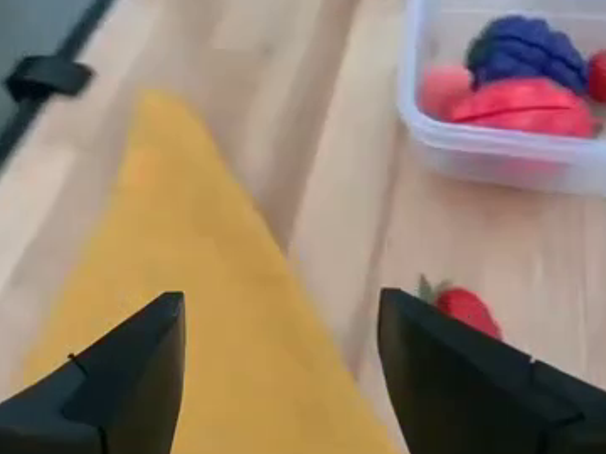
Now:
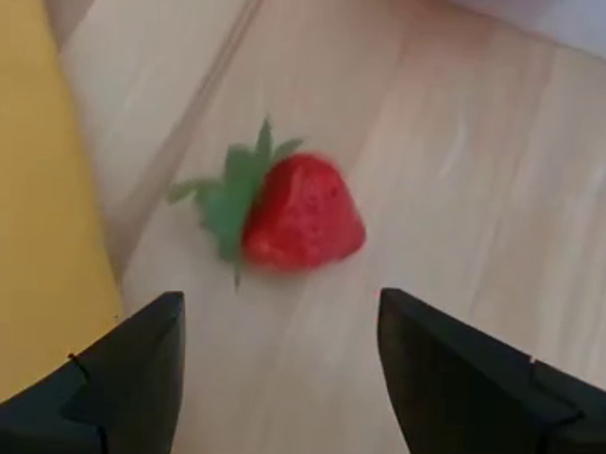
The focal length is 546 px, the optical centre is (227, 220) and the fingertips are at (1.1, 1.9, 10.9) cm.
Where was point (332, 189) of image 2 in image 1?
[475, 306]
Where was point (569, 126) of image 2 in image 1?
out of view
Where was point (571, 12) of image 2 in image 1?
[584, 180]
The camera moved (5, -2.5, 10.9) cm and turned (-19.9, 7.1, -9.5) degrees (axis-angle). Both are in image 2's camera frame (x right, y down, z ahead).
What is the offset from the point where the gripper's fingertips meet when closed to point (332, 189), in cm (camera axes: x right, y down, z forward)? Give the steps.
Same point in image 1: (475, 306)
Lens distortion: small
Without the rotation = (475, 306) rotated by (19.9, -7.1, 9.5) degrees = (395, 148)
Shift in x = 395 - 332 = 63 px
Pixels from centre = 395 - 227 = 168 px
Depth = (focal length * move right - pixels from centre * move ahead) / shift = (546 * 5 - 168 * 10.9) / 63 = (2730 - 1831.2) / 63 = 898.8 / 63 = 14.3 cm
Right of the camera = (x - centre x) * depth / focal length = (332 - 227) * 14.3 / 546 = 2.8 cm
Down from the camera = (y - centre y) * depth / focal length = (189 - 220) * 14.3 / 546 = -0.8 cm
From the fingertips = (right, down, depth) - fingertips = (2.8, -0.8, 14.3) - (1.1, 1.9, 10.9) = (1.7, -2.7, 3.4) cm
Between the fingers? no
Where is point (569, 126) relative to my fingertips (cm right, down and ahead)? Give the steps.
Same point in image 1: out of view, so can't triangulate
Depth by eye: about 17.3 cm
Right of the camera: about 11.0 cm
Down from the camera: about -3.0 cm
From the fingertips = (right, down, depth) - fingertips = (11.0, -3.0, 17.3) - (1.1, 1.9, 10.9) = (9.9, -4.9, 6.4) cm
Between the fingers? no
